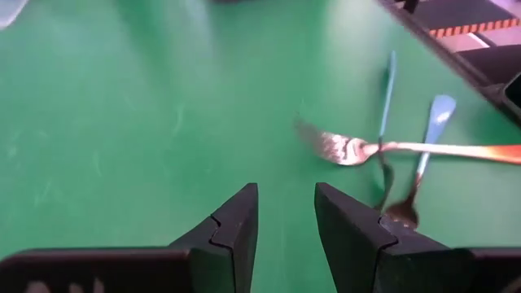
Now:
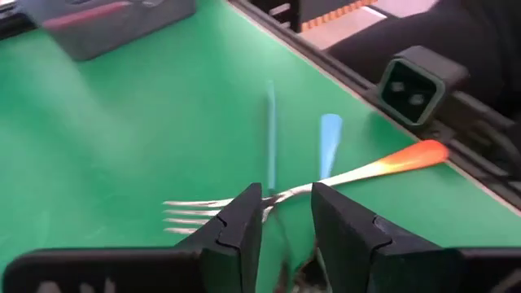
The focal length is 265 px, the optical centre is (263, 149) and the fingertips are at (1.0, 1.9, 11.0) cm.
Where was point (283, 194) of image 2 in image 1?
[387, 145]
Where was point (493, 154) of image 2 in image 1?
out of view
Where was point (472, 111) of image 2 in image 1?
out of view
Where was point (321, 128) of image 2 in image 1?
[432, 104]
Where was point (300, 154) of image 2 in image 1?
[410, 119]
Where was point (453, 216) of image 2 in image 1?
out of view
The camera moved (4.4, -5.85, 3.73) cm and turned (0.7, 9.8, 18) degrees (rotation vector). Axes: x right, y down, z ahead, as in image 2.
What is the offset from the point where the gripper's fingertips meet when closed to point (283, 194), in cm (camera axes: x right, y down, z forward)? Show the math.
In image 1: (387, 145)
Lens distortion: small
Without the rotation = (387, 145) rotated by (-0.7, -9.8, -18) degrees = (330, 119)
Disparity in y = 119 - 194 = -75 px
Pixels from centre = 119 - 149 = -30 px
Depth = (focal length · move down - pixels from centre · move ahead) / disparity = (265 · (-5.85) - (-30) · 3.73) / (-75) = (-1550.25 - (-111.9)) / (-75) = -1438.35 / (-75) = 19.2 cm
Right of the camera = (x - centre x) · depth / focal length = (283 - 263) · 19.2 / 265 = 1.4 cm
Down from the camera = (y - centre y) · depth / focal length = (194 - 149) · 19.2 / 265 = 3.3 cm
Offset = (right, down, depth) - fingertips = (1.4, 3.3, 19.2) - (1.0, 1.9, 11.0) = (0.4, 1.4, 8.2) cm
Between the fingers? no
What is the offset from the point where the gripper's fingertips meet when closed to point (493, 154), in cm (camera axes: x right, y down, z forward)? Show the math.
In image 1: out of view, so can't triangulate
Estimated depth ≈ 18.7 cm
Right of the camera ≈ 16.5 cm
Down from the camera ≈ 0.4 cm
Offset = (right, down, depth) - fingertips = (16.5, 0.4, 18.7) - (1.0, 1.9, 11.0) = (15.5, -1.5, 7.7) cm
Between the fingers? no
